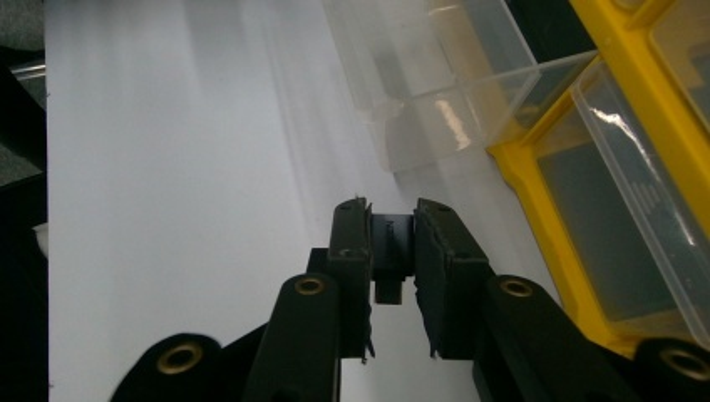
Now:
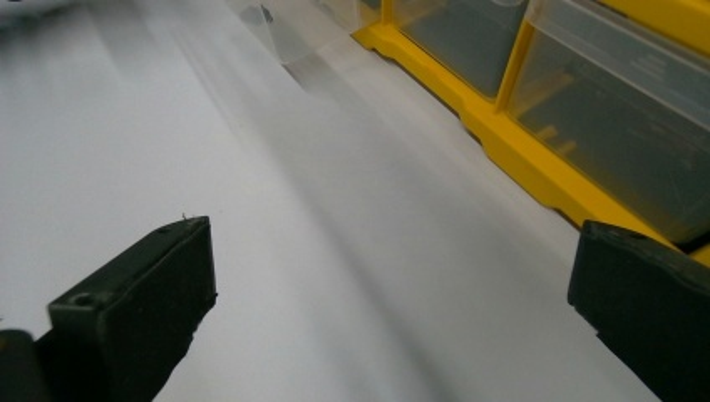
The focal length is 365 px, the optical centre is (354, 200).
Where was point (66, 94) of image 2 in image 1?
[137, 97]
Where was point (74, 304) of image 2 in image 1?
on the gripper
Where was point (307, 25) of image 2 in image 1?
[429, 145]
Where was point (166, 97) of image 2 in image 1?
[243, 142]
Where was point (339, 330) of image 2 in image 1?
out of view
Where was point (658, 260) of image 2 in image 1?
on the gripper
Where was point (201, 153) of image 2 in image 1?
[269, 242]
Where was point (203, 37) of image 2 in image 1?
[299, 57]
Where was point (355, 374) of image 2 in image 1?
out of view
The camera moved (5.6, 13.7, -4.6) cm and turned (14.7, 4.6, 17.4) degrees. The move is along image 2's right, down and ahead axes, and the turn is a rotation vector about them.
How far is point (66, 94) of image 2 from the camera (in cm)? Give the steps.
Same point in image 1: (137, 97)
Lens distortion: small
Corrected for the turn = (137, 97) rotated by (-14.7, -4.6, -17.4) degrees = (92, 265)
Shift in y = 265 - 94 = 171 px
Pixels from centre = 265 - 200 = 65 px
Depth = (focal length * move down - pixels from centre * move ahead) / shift = (365 * 13.7 - 65 * (-4.6)) / 171 = (5000.5 - (-299)) / 171 = 5299.5 / 171 = 31.0 cm
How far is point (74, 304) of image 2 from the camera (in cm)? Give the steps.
Same point in image 1: it moves with the camera, so can't triangulate
Estimated depth: about 5.5 cm
